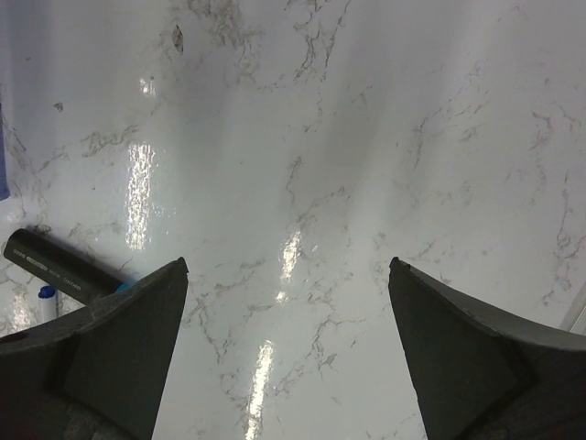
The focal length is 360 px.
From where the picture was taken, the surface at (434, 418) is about 0.10 m away.
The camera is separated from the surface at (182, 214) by 0.23 m.
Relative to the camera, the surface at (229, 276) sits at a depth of 0.24 m.
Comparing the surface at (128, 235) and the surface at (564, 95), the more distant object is the surface at (128, 235).
